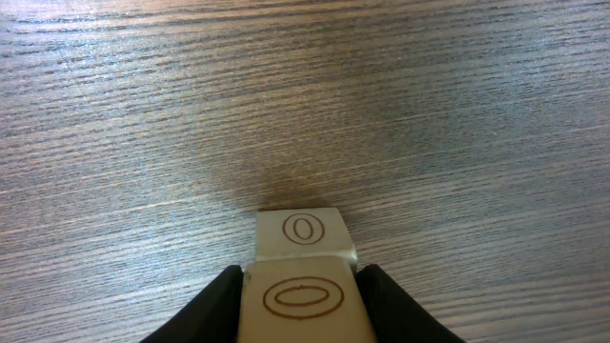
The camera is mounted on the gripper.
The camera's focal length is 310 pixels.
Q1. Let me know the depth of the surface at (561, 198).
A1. About 0.133m.

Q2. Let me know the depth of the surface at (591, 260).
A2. About 0.148m.

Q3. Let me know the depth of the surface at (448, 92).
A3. About 0.110m.

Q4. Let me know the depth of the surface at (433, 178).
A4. About 0.121m.

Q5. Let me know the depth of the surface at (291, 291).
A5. About 0.076m.

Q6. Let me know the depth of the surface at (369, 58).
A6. About 0.102m.

